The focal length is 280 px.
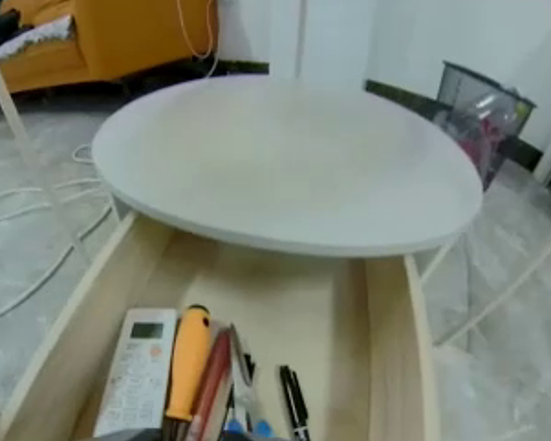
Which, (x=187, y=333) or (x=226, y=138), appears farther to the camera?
(x=226, y=138)

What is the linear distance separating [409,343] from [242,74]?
139.2cm

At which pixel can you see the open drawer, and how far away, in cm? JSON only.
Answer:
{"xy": [396, 355], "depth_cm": 18.8}

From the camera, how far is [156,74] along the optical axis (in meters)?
1.325

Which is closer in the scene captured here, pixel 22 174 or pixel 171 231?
pixel 171 231

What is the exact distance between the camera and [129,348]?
179 millimetres

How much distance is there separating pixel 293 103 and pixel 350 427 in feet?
1.308

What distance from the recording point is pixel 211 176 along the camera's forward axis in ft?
0.743

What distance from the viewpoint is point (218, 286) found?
267mm

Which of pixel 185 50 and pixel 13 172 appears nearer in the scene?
pixel 13 172

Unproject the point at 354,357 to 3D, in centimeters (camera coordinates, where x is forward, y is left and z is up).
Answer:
(22.8, -7.5, -11.6)

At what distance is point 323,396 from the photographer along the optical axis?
19.7cm

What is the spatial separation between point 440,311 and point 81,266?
57.1 centimetres

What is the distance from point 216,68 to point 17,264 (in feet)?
4.170

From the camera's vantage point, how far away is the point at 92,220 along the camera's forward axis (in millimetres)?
460

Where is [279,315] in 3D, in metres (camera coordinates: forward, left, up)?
(0.250, -0.006, -0.087)

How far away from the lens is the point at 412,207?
0.721ft

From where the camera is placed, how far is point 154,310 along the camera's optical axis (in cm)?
21.3
